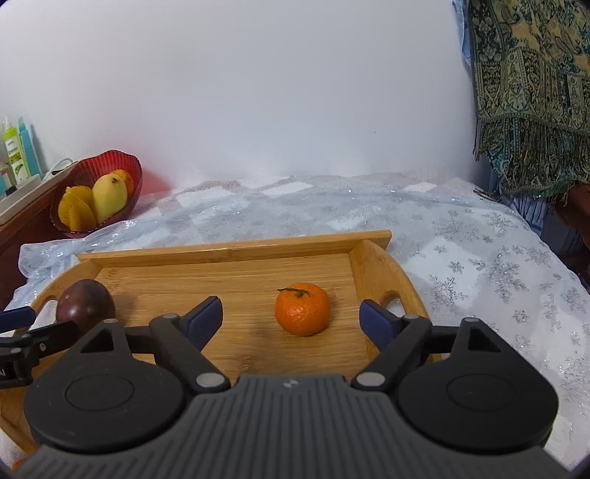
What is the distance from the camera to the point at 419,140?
519 millimetres

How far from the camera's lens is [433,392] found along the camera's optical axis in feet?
0.160

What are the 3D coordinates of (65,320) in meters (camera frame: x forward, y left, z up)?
(0.171, 0.199, -0.074)

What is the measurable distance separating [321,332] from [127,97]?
0.617 metres

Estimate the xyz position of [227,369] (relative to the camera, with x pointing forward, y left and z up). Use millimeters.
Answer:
(174, 46, -94)

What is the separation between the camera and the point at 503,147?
36.1cm

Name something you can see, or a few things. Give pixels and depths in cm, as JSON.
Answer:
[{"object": "dark fruit", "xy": [85, 300], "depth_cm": 18.7}, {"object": "orange tangerine", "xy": [303, 309], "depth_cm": 18.1}, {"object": "sparkly pale-blue cloth", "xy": [479, 265], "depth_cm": 23.8}]

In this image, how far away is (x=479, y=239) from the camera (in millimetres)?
278

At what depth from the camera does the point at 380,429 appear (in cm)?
4.0

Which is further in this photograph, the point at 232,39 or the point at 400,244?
the point at 232,39

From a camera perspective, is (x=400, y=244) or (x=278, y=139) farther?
(x=278, y=139)

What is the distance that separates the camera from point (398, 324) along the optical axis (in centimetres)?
10.1

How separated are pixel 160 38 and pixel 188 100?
0.163 metres

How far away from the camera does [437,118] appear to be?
48.8cm

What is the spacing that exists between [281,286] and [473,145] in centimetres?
56.5

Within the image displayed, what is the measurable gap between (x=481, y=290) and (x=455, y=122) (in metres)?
0.447

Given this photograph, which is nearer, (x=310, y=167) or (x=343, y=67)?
(x=343, y=67)

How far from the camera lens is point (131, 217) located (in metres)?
0.464
